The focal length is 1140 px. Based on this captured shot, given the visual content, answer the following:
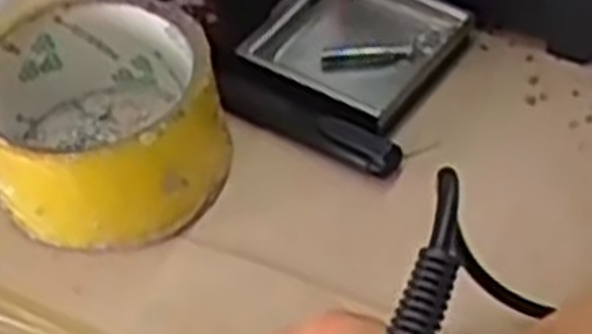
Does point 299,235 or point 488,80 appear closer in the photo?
point 299,235

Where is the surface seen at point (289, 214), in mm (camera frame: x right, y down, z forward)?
(-2, 17, 409)

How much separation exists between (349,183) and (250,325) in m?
0.069

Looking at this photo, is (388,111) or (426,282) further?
(388,111)

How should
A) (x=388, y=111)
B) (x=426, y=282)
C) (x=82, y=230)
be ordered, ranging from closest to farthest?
(x=426, y=282) < (x=82, y=230) < (x=388, y=111)

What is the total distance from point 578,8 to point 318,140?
113 millimetres

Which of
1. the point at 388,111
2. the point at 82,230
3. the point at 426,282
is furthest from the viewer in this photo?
the point at 388,111

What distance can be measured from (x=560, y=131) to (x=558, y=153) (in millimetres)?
11

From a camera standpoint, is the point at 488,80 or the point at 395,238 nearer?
the point at 395,238

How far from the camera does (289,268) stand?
39.3 cm

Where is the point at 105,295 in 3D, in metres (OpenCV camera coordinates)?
(-0.064, 0.043, 0.386)

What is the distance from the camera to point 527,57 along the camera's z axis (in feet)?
1.506

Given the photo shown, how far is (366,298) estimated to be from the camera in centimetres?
38.2

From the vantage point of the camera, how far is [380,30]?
474 mm

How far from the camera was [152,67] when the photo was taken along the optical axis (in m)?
0.444

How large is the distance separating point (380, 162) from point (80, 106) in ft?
0.403

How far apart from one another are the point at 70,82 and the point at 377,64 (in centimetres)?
11.9

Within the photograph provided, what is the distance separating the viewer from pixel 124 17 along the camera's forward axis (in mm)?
423

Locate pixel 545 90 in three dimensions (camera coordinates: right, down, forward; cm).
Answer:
(9.7, -3.0, 44.5)

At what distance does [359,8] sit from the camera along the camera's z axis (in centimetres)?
47.5

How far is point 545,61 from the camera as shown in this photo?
0.457 meters

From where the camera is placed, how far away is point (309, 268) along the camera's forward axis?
391 millimetres

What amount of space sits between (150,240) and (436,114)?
0.119m
